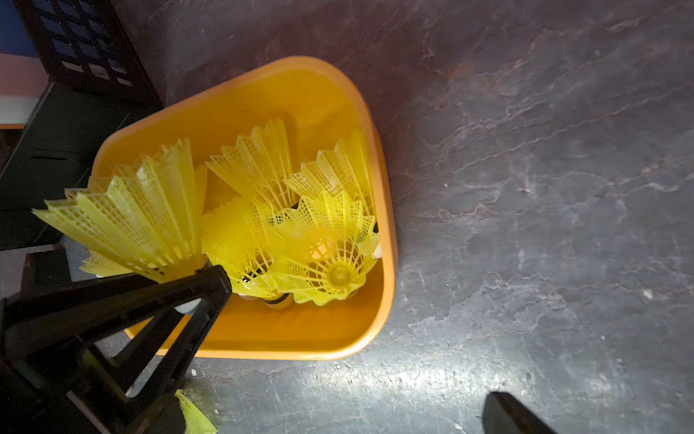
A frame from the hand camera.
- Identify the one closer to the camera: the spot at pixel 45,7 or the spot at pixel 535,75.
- The spot at pixel 535,75.
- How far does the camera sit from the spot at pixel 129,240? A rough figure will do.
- 15 cm.
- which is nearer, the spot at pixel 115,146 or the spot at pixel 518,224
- The spot at pixel 518,224.
